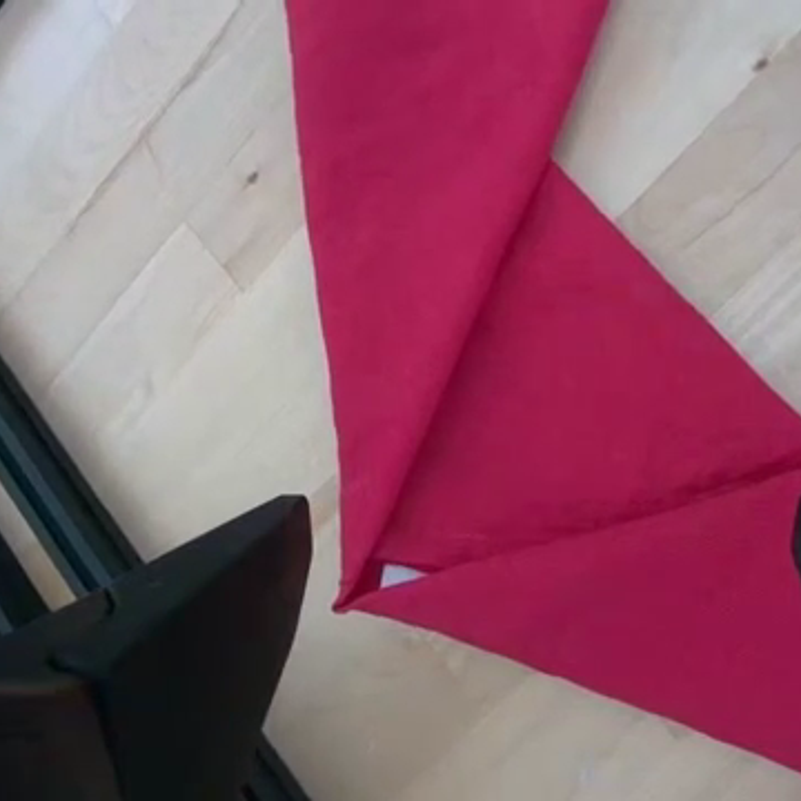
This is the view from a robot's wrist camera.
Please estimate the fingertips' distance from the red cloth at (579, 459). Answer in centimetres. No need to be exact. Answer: 14 centimetres
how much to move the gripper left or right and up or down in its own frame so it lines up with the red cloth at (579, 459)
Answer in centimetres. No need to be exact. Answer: right: 2 centimetres, then down: 5 centimetres
